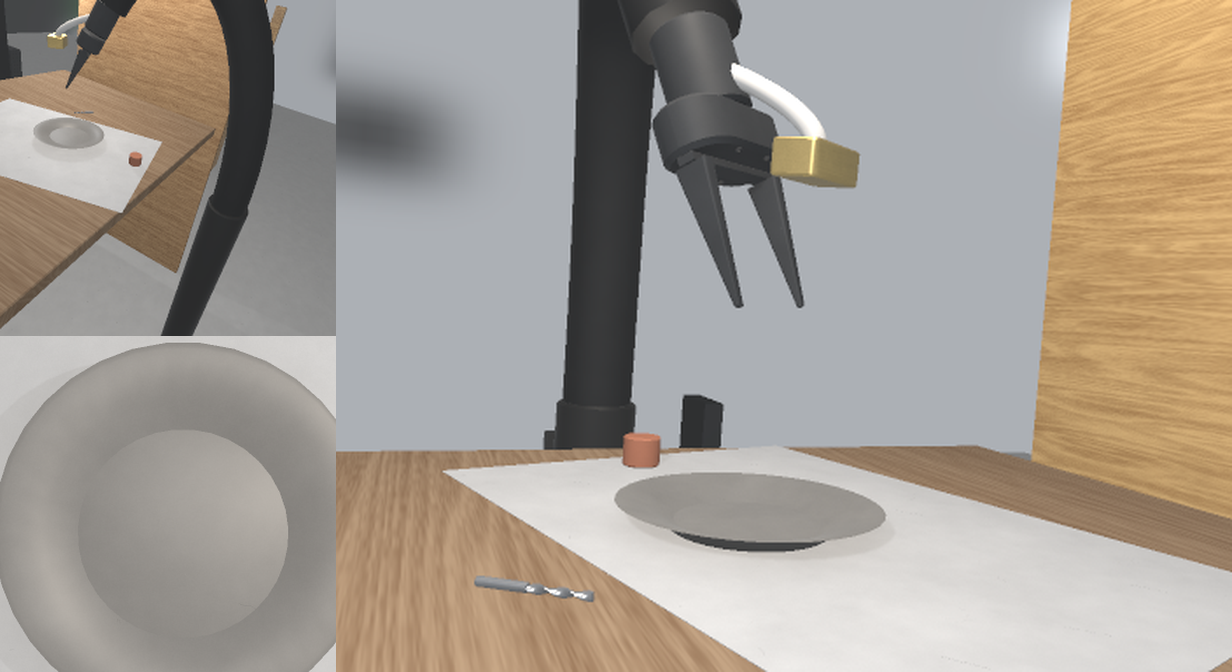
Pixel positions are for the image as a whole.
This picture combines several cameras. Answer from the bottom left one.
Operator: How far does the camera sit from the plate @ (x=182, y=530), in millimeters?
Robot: 218
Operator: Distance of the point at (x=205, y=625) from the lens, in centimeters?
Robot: 22.1
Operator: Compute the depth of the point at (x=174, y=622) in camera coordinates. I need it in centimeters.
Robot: 22.2
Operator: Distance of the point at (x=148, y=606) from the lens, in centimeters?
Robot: 22.2
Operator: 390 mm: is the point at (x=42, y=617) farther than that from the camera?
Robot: No
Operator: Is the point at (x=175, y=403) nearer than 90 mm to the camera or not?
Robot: No
